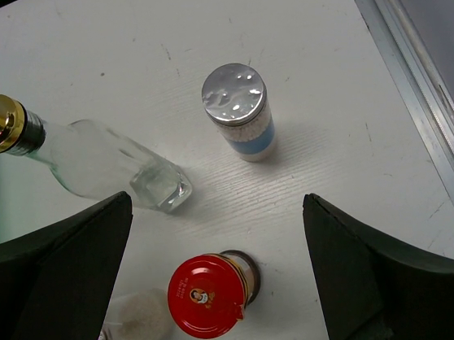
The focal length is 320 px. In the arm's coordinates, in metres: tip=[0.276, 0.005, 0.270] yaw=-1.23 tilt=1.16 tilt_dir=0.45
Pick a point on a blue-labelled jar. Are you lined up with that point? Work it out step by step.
Blue-labelled jar: at (237, 113)
Spot straight below the gripper: (272, 229)
Gap right in the picture ~ -0.013 m
Gap up in the picture ~ 0.092 m
Picture right, in the arm's axes = (cos(yaw), sin(yaw)) = (cos(-1.23), sin(-1.23)) = (0.334, -0.942)
Picture up, in the arm's axes = (-sin(yaw), cos(yaw)) = (0.942, 0.334)
Move = gap right * picture right + gap up * picture up = -0.013 * (0.334, -0.942) + 0.092 * (0.942, 0.334) = (0.082, 0.043) m
Goal = tip + move = (0.276, 0.005) + (0.082, 0.043) = (0.358, 0.048) m
Length of the move = sqrt(0.082**2 + 0.043**2) = 0.093 m
Lined up (within 0.02 m)? 0.093 >= 0.02, so no
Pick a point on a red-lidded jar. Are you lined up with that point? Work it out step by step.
Red-lidded jar: at (210, 294)
Spot straight below the gripper: (272, 229)
Gap right in the picture ~ -0.039 m
Gap up in the picture ~ -0.058 m
Picture right, in the arm's axes = (cos(yaw), sin(yaw)) = (cos(-1.23), sin(-1.23)) = (0.334, -0.942)
Picture up, in the arm's axes = (-sin(yaw), cos(yaw)) = (0.942, 0.334)
Move = gap right * picture right + gap up * picture up = -0.039 * (0.334, -0.942) + (-0.058) * (0.942, 0.334) = (-0.068, 0.017) m
Goal = tip + move = (0.276, 0.005) + (-0.068, 0.017) = (0.208, 0.022) m
Length of the move = sqrt((-0.068)**2 + 0.017**2) = 0.070 m
Lined up (within 0.02 m)? 0.070 >= 0.02, so no
